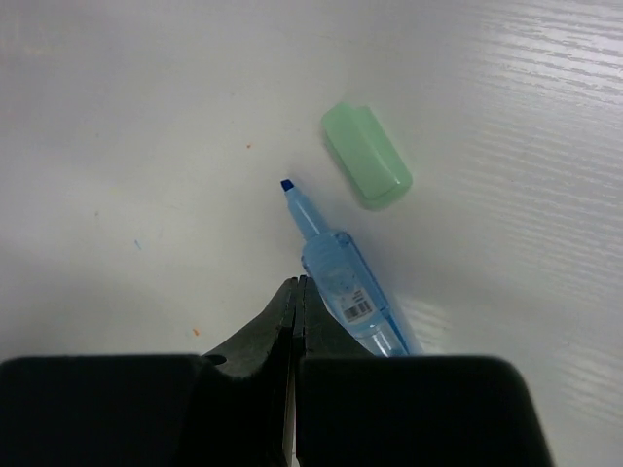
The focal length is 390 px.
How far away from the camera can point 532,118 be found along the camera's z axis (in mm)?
150

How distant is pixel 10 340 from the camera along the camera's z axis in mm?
303

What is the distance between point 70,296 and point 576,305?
300mm

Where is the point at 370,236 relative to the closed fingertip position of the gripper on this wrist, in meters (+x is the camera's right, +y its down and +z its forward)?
(0.032, -0.019, 0.033)

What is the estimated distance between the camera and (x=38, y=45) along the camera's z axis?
0.768 ft

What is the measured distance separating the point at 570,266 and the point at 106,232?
0.25 m

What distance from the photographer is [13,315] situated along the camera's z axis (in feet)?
0.97

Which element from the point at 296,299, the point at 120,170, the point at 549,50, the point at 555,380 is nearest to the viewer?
the point at 296,299

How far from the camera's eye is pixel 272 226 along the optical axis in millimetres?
200

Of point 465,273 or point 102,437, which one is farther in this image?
point 465,273

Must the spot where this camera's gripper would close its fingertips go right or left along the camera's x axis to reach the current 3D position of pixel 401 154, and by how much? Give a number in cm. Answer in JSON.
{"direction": "right", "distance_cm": 4.4}

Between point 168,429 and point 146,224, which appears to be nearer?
point 168,429

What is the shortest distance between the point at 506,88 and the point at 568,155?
0.04 metres

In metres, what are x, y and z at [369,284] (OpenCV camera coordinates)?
(0.026, 0.022, 0.177)

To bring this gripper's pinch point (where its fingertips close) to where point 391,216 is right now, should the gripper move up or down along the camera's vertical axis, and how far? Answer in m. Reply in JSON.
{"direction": "up", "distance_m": 0.028}

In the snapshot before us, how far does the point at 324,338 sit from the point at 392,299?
104 millimetres

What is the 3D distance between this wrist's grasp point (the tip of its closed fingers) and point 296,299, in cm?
3.2

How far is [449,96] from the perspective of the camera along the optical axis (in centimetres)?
15.9

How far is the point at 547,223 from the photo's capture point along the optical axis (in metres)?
0.15

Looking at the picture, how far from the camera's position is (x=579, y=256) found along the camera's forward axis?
153 millimetres

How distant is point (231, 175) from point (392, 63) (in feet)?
0.32

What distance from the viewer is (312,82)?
0.18 metres

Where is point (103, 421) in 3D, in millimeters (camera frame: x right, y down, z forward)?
(-17, 15, 31)

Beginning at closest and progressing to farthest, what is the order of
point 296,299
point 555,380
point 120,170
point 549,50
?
point 296,299
point 549,50
point 555,380
point 120,170

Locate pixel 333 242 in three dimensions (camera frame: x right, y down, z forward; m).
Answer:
(0.009, 0.003, 0.177)

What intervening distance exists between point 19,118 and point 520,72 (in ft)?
0.97

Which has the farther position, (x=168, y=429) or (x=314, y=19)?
(x=314, y=19)
